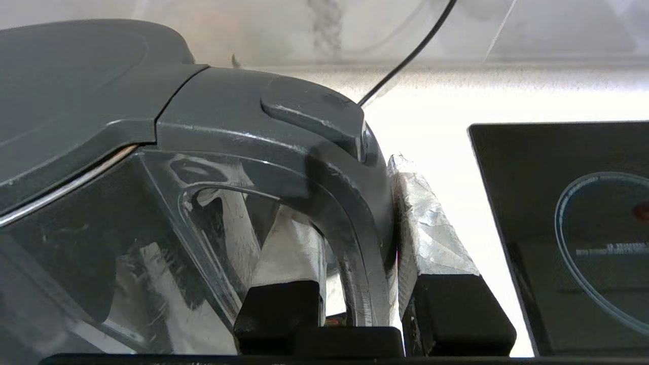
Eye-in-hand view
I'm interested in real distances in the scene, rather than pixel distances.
Input: The spot at pixel (462, 53) is how far from the spot at pixel (566, 301)? Tell me briefly.
Output: Just about 31.0 centimetres.
Input: Estimate how far from the lens the spot at pixel (480, 316) is. Tell me briefly.
Output: Roughly 6.6 centimetres.
Input: What is the direct line distance between the spot at pixel (495, 161) and the spot at pixel (480, 316)? Tell me briefly.
Output: About 40.1 centimetres, straight-line.
Input: For this image, determine the depth of the spot at pixel (430, 34). Answer in a sentence.
Output: The camera is 37.0 centimetres from the spot at pixel (430, 34).
Input: What distance separates the spot at pixel (511, 193) from the camera? Tell me briefly.
Output: Roughly 39.5 centimetres from the viewpoint.
Input: Compare the spot at pixel (462, 53) with the spot at pixel (434, 257): which one is closer to the camera? Answer in a sentence.
Output: The spot at pixel (434, 257) is closer.
Input: The spot at pixel (566, 301) is how far from the camera? Tell me briefly.
Output: Depth: 33.3 centimetres.
Input: What distance is there between the spot at pixel (511, 193) and the spot at pixel (434, 257)? Tell me briefly.
Output: Close to 37.3 centimetres.
